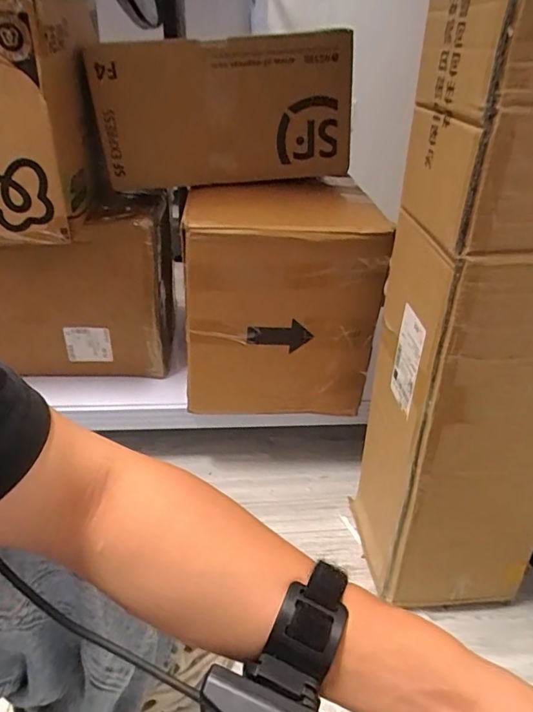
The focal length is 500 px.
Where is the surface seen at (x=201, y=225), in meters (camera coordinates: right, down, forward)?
(-0.092, -0.183, 0.697)

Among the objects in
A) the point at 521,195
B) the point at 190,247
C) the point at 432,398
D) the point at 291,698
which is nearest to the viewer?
the point at 291,698

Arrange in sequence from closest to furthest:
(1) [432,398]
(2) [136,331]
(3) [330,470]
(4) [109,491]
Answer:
(4) [109,491]
(1) [432,398]
(2) [136,331]
(3) [330,470]

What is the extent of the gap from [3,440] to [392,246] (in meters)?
0.601

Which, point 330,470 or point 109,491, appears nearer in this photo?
point 109,491

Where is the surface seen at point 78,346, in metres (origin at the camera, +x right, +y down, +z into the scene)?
(-0.345, -0.017, 0.910)

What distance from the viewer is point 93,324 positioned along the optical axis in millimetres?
886

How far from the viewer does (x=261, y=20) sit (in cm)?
206.7

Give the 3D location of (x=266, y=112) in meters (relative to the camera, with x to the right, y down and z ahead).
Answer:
(0.001, -0.387, 0.789)

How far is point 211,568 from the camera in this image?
0.910 ft

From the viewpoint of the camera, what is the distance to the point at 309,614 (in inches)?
10.42

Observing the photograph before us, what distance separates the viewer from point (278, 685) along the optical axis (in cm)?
25.9

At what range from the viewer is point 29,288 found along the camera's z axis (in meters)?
0.851

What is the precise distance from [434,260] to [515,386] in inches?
6.86

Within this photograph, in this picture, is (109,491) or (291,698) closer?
(291,698)

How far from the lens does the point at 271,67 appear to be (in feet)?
2.412

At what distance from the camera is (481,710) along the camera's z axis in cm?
23.8

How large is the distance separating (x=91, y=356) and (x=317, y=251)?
47.7cm

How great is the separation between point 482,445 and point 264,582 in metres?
0.399

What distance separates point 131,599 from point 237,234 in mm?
517

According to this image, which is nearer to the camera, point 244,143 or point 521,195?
point 521,195

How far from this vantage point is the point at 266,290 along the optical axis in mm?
741
